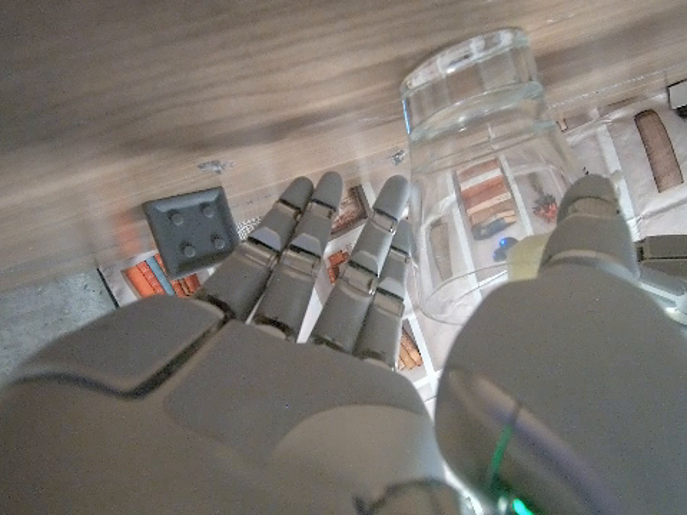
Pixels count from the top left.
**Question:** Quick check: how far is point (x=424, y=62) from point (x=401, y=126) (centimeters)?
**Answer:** 12.1 centimeters

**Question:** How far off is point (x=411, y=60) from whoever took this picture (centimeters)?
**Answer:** 12.9 centimeters

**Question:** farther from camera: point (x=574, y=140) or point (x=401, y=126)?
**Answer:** point (x=574, y=140)

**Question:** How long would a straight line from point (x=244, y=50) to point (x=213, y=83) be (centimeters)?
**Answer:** 1.8 centimeters

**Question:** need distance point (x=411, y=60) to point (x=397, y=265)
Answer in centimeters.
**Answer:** 7.7 centimeters

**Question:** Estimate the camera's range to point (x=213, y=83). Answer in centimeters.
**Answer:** 10.4 centimeters

